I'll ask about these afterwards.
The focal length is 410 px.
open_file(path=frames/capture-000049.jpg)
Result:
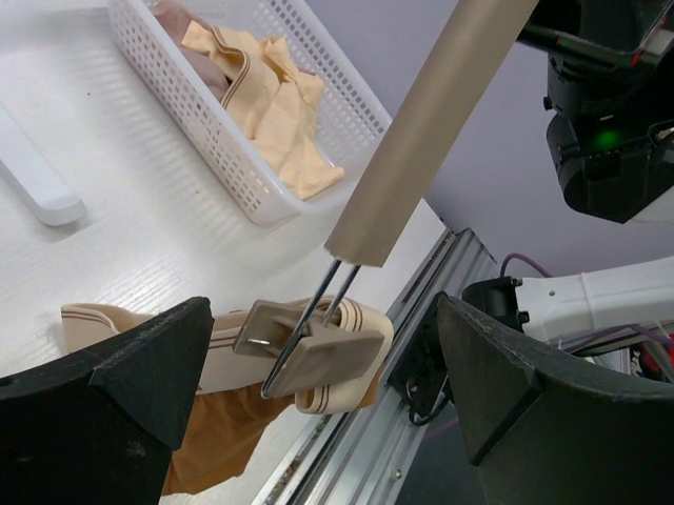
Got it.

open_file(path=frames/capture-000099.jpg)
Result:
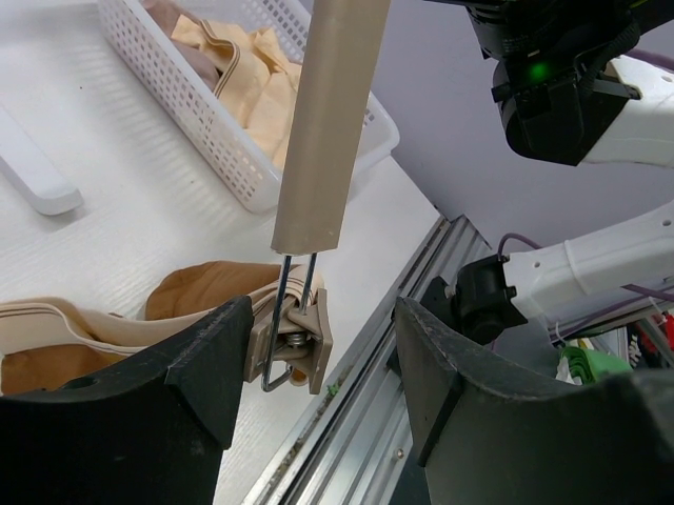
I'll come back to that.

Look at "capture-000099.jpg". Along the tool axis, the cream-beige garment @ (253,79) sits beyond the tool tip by 40.8 centimeters.
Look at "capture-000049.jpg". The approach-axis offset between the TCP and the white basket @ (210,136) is 27.7 centimeters.
